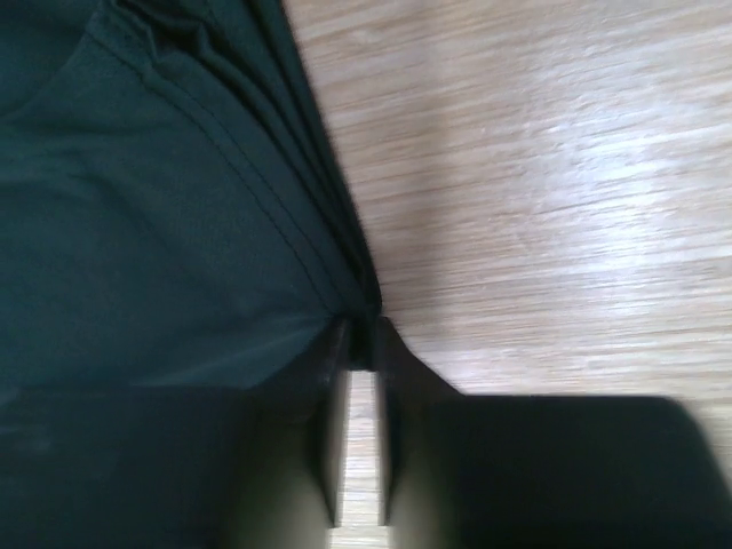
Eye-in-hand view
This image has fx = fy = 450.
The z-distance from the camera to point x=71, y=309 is eighteen centimetres.
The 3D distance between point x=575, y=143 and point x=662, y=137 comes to two centimetres.
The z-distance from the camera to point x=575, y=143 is twelve centimetres.
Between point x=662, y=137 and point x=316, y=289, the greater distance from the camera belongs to point x=316, y=289.
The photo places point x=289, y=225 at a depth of fourteen centimetres.
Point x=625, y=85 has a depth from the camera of eleven centimetres.
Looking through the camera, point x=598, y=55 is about eleven centimetres away.
